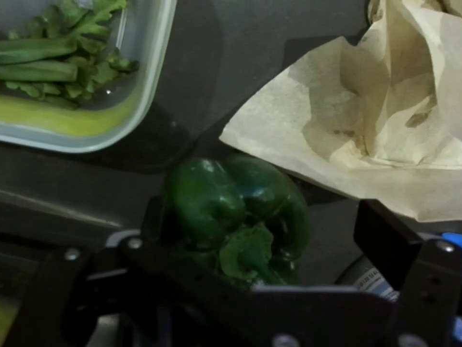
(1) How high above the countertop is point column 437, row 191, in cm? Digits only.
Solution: 5.1
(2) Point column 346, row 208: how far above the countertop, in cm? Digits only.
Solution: 0.0
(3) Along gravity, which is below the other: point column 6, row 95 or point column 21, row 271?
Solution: point column 6, row 95
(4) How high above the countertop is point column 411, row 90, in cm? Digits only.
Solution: 1.7
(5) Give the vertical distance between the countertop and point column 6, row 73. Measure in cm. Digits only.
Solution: 2.7
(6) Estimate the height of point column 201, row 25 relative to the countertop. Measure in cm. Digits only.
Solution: 0.0
